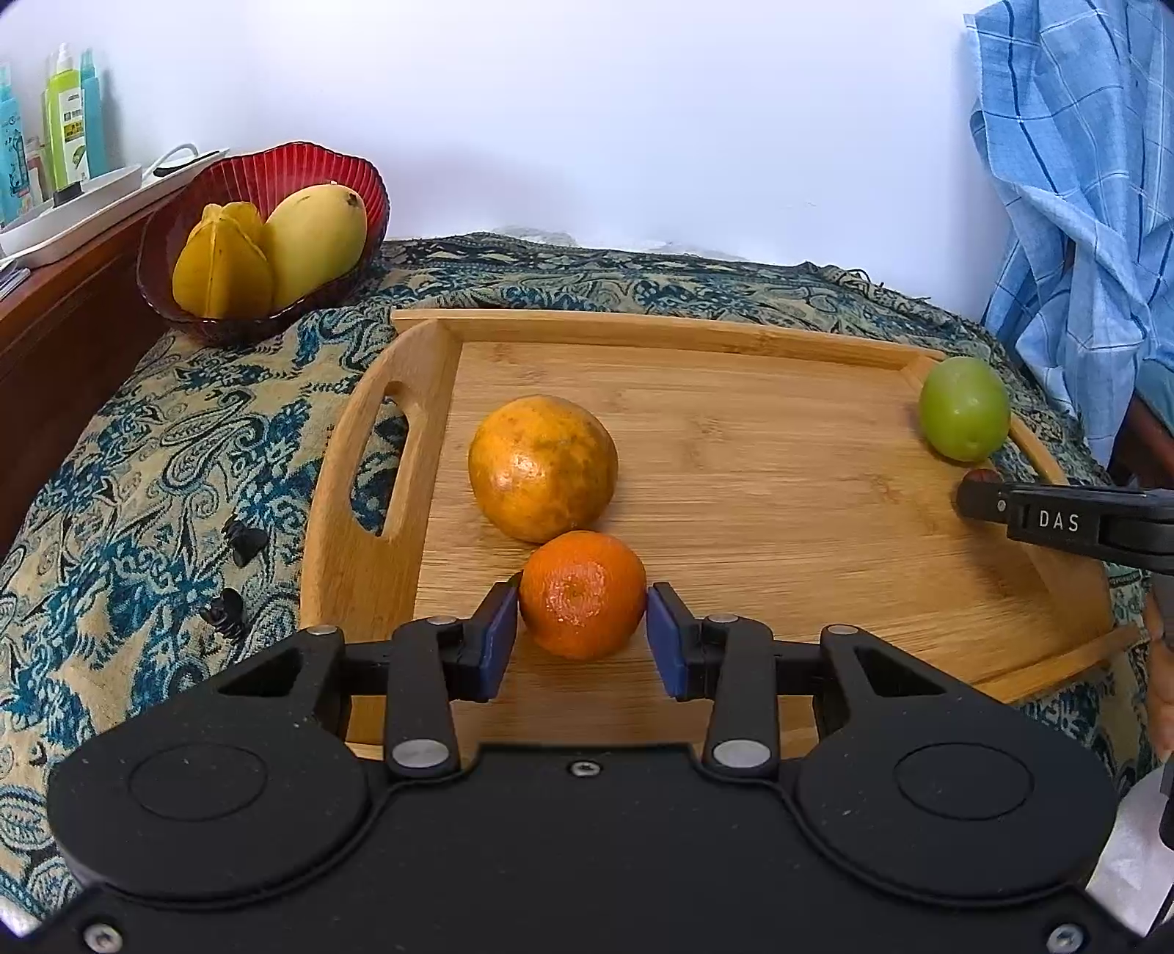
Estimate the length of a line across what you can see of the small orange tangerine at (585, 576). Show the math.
Actual size ≈ 4.0 cm
Endpoints: (569, 660), (595, 532)
Apparent size = √((595 - 569)² + (660 - 532)²) = 131 px
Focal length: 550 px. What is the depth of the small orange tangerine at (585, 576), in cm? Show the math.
Depth = focal length × actual size / apparent size = 550 × 4.0 / 131 = 16.8 cm
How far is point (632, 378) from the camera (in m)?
0.293
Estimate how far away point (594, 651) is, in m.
0.157
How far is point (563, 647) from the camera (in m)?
0.157
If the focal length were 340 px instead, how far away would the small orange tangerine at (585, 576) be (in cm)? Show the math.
Depth = focal length × actual size / apparent size = 340 × 4.0 / 131 = 10.4 cm
